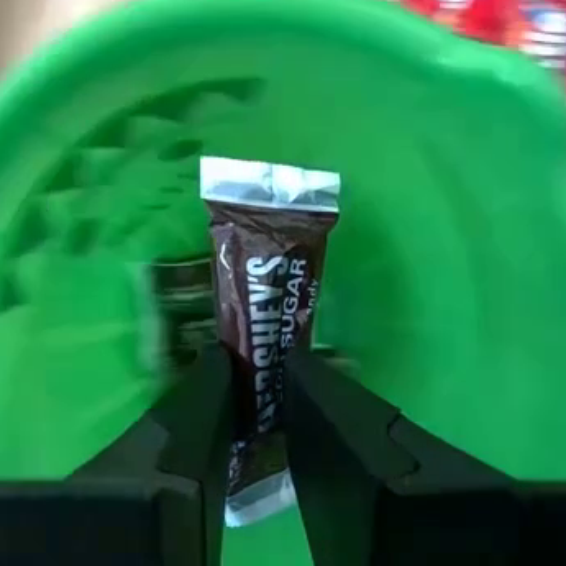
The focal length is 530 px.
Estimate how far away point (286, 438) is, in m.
0.102
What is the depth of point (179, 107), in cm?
15.4
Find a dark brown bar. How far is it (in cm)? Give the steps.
Pixel: (266, 328)
Endpoints: (271, 164), (271, 512)
Apparent size = 512 - 164 = 348 px
Real size ~ 7.1 cm
Depth = focal length * real size / apparent size = 530 * 7.1 / 348 = 10.8 cm
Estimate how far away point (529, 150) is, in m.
0.106
